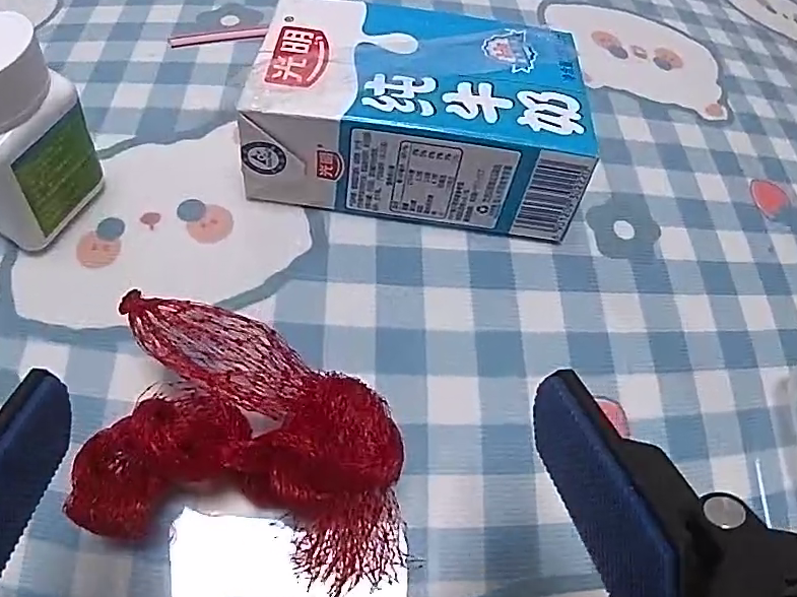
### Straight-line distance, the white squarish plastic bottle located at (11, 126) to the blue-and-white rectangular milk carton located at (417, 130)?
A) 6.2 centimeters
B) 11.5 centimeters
B

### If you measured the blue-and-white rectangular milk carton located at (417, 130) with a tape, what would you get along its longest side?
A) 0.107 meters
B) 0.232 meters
A

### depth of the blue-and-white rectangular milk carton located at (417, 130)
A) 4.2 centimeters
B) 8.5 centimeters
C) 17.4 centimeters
C

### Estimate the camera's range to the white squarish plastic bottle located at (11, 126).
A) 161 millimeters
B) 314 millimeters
A

